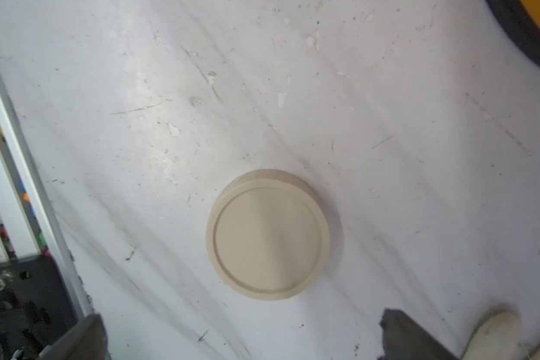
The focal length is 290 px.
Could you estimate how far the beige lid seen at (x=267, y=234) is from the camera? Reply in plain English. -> The distance from the camera to the beige lid seen at (x=267, y=234) is 19.0 centimeters.
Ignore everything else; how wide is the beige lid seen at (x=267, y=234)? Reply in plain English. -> A grasp on the beige lid seen at (x=267, y=234) requires a jaw opening of about 7.8 centimeters.
